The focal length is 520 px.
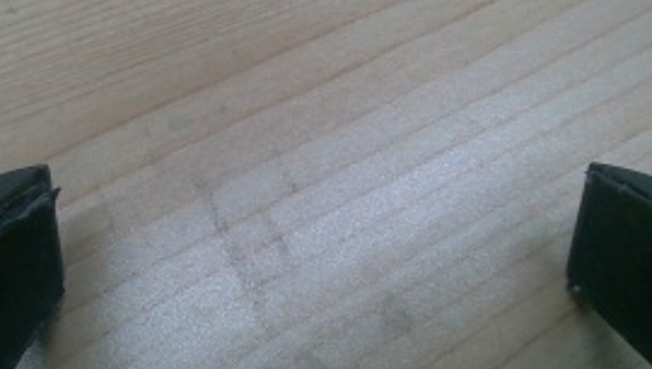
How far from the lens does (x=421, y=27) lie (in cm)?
12.3

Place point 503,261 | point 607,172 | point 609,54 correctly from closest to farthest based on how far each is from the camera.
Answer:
point 607,172, point 503,261, point 609,54

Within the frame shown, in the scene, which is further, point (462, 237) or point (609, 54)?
point (609, 54)

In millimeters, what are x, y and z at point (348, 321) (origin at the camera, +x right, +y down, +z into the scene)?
(4, 24, 96)

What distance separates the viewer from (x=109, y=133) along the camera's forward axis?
0.104 metres

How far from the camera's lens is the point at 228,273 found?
96mm

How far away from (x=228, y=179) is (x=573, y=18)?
90mm

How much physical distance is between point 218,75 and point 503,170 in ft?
0.206

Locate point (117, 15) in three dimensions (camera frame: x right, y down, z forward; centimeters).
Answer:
(-4.9, -4.0, 11.6)

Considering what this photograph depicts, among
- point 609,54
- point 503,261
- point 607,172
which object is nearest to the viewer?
point 607,172

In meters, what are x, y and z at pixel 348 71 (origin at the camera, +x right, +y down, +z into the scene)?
(0.005, -0.025, 0.116)

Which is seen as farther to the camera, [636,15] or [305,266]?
[636,15]

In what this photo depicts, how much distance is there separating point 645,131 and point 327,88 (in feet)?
0.221

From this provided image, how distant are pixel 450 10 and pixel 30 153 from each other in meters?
0.100

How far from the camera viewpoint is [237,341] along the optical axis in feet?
0.302

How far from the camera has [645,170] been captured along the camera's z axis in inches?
4.51

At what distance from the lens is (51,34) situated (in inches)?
4.40

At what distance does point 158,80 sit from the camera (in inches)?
4.34

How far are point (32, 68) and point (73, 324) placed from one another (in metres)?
0.058

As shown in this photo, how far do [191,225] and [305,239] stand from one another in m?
0.022

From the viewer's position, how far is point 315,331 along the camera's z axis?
0.310 ft

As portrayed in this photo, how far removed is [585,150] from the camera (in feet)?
0.378

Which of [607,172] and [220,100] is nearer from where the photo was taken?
[607,172]
